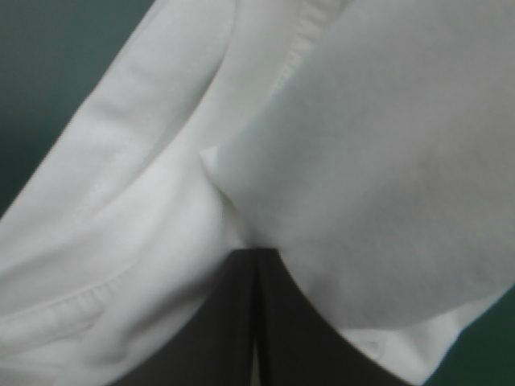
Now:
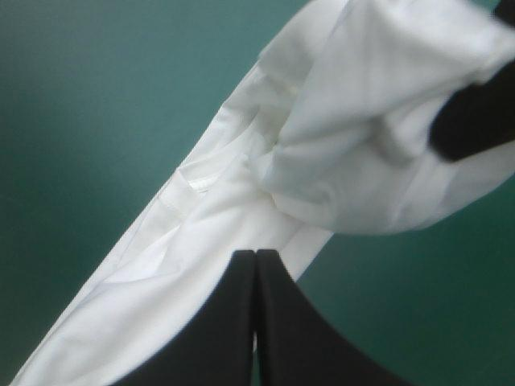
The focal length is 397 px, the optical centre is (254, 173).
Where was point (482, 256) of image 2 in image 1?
out of view
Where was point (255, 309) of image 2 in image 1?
on the gripper
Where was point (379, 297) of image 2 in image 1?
out of view
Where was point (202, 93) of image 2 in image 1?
[33, 10]
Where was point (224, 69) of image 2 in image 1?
out of view
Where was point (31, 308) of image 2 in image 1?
out of view
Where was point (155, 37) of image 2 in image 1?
out of view
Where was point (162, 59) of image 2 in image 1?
out of view
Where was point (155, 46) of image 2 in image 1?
out of view
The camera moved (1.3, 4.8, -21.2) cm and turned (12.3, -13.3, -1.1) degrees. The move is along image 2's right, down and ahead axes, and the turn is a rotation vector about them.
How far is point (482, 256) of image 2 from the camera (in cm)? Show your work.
Match in image 1: out of view, so can't triangulate
Depth by eye ≈ 35.0 cm
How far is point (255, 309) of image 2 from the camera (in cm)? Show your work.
Match in image 1: it moves with the camera, so can't triangulate
Depth by eye ≈ 9.7 cm
